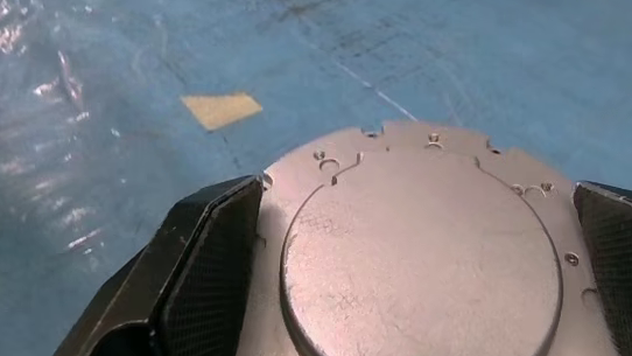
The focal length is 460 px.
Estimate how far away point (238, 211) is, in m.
0.087
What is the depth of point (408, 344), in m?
0.074
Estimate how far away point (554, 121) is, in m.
0.189
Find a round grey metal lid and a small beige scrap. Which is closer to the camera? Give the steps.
Round grey metal lid: at (421, 283), depth ~ 8.2 cm
Small beige scrap: at (216, 112), depth ~ 18.9 cm
Depths: 8.2 < 18.9
Closer to the camera: round grey metal lid
